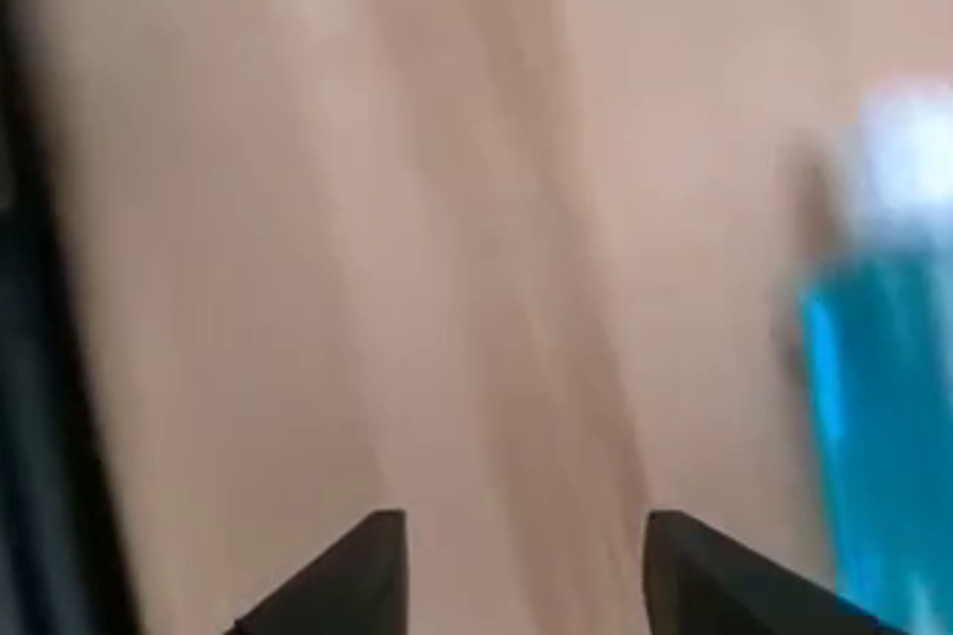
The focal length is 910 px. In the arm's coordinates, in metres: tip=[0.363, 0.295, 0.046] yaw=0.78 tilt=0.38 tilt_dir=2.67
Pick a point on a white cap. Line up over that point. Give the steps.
White cap: at (918, 162)
Going straight down, the gripper lands at: (549, 501)
Offset right in the image ≈ 0.060 m
Offset up in the image ≈ 0.056 m
Image right, in the arm's axes = (cos(yaw), sin(yaw)) = (cos(0.78), sin(0.78)) = (0.711, 0.703)
Image up, in the arm's axes = (-sin(yaw), cos(yaw)) = (-0.703, 0.711)
Move = offset right × image right + offset up × image up = 0.060 × (0.711, 0.703) + 0.056 × (-0.703, 0.711) = (0.003, 0.082) m
Target = tip + move = (0.363, 0.295) + (0.003, 0.082) = (0.366, 0.377) m
Length of the move = √(0.003² + 0.082²) = 0.082 m
Lined up to begin with (within 0.02 m)? 0.082 ≥ 0.02, so no
